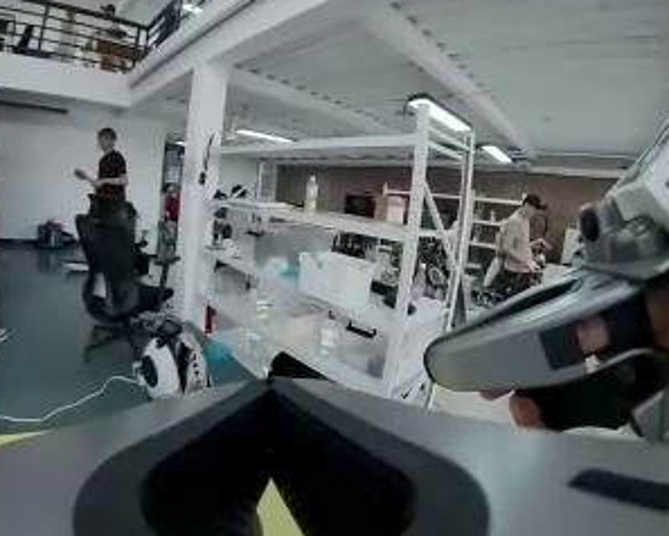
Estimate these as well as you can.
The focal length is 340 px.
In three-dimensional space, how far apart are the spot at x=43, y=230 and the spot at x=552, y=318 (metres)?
approx. 6.28 metres
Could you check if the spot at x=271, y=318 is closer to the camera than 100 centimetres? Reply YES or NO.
NO
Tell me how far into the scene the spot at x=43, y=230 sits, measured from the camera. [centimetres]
approx. 424 centimetres
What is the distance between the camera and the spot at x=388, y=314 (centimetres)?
approx. 175 centimetres
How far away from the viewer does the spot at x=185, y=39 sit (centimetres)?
approx. 252 centimetres
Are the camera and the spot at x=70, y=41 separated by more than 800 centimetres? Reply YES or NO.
NO
